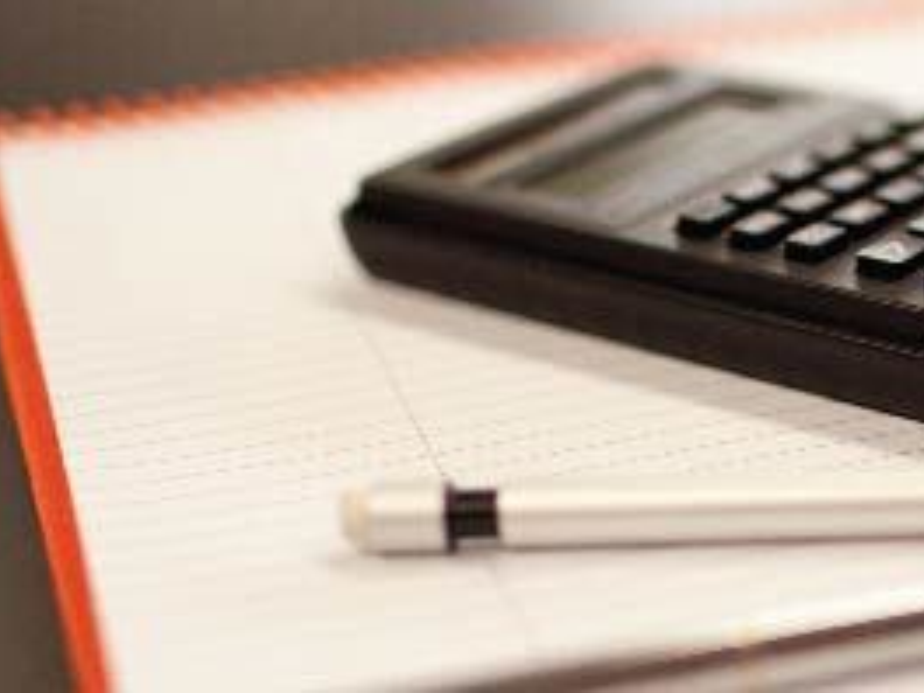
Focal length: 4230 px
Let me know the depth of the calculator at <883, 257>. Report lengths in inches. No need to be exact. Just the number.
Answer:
19
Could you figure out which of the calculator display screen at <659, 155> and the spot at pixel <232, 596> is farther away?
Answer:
calculator display screen at <659, 155>
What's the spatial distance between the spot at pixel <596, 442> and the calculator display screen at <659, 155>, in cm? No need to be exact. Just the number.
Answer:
7
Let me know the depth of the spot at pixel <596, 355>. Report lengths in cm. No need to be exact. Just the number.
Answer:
50
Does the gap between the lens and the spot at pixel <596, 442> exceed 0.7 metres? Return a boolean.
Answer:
false
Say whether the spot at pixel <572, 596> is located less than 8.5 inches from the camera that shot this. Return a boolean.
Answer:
false
